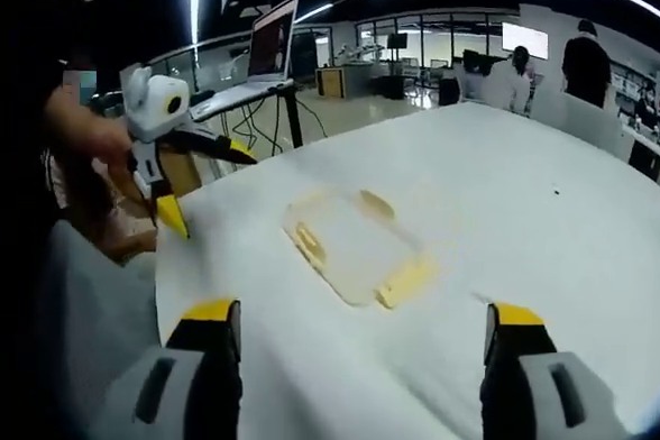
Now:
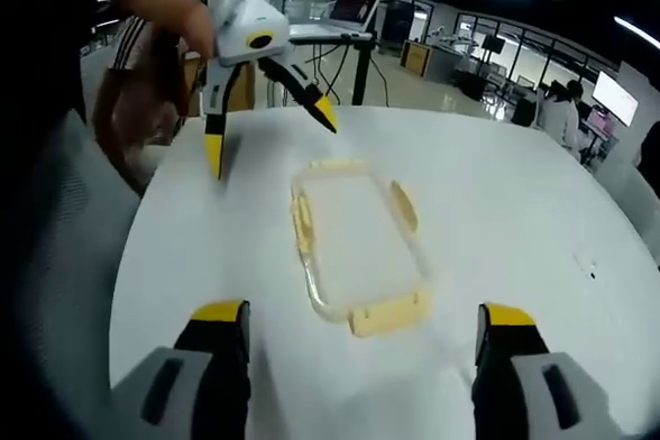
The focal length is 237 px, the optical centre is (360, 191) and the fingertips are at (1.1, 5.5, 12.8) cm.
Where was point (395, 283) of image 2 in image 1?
[395, 261]
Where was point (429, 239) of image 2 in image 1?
[407, 221]
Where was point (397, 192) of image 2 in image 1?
[368, 196]
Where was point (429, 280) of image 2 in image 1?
[421, 248]
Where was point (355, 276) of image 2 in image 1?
[365, 268]
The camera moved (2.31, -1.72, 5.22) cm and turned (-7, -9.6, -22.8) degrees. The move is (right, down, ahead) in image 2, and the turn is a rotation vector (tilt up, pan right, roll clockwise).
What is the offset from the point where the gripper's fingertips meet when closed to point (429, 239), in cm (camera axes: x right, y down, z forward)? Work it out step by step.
Match in image 1: (407, 221)
Lens distortion: too large to triangulate
Estimated depth: about 23.7 cm
Right of the camera: about 7.2 cm
Down from the camera: about 5.0 cm
Offset = (right, down, depth) - fingertips = (7.2, 5.0, 23.7) - (1.1, 5.5, 12.8) = (6.1, -0.5, 10.9) cm
Would closing now pinch that exact spot? no
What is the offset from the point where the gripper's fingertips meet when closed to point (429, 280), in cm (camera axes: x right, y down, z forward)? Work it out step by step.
Match in image 1: (421, 248)
Lens distortion: too large to triangulate
Estimated depth: about 19.9 cm
Right of the camera: about 6.3 cm
Down from the camera: about 8.1 cm
Offset = (right, down, depth) - fingertips = (6.3, 8.1, 19.9) - (1.1, 5.5, 12.8) = (5.2, 2.6, 7.1) cm
Would closing now pinch that exact spot? no
